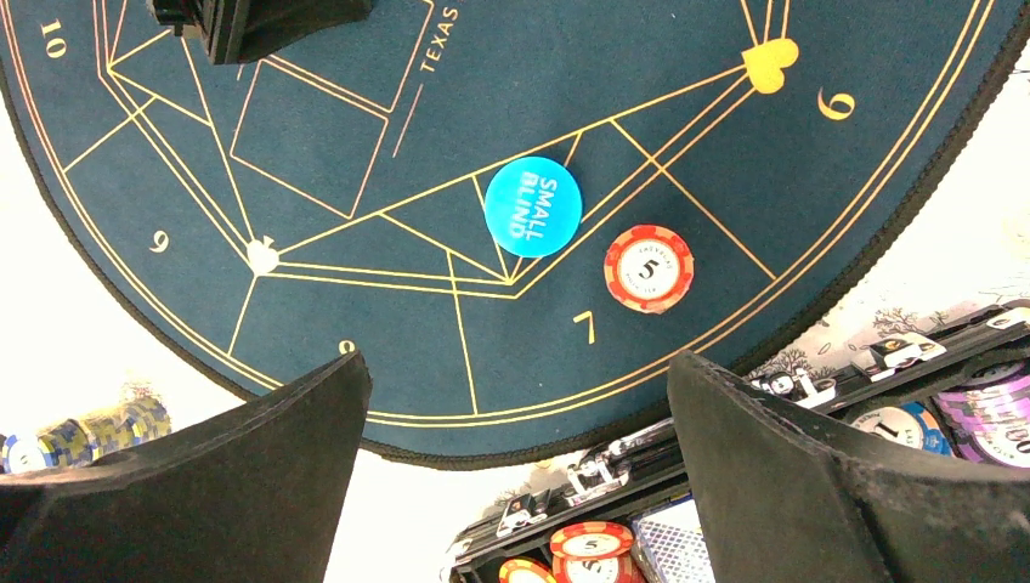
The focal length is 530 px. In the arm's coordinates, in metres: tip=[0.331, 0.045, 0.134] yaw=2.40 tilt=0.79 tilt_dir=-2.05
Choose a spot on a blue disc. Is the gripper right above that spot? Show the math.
Blue disc: at (532, 205)
Going straight down, the gripper lands at: (584, 304)
Error right in the image ≈ -0.025 m
Error up in the image ≈ 0.050 m
Image right, in the arm's axes = (cos(yaw), sin(yaw)) = (cos(2.40), sin(2.40)) = (-0.737, 0.675)
Image up, in the arm's axes = (-sin(yaw), cos(yaw)) = (-0.675, -0.737)
Move = error right × image right + error up × image up = -0.025 × (-0.737, 0.675) + 0.050 × (-0.675, -0.737) = (-0.015, -0.054) m
Target = tip + move = (0.331, 0.045) + (-0.015, -0.054) = (0.316, -0.009) m
Length of the move = √((-0.015)² + (-0.054)²) = 0.056 m
Lined up (within 0.02 m)? 0.056 ≥ 0.02, so no
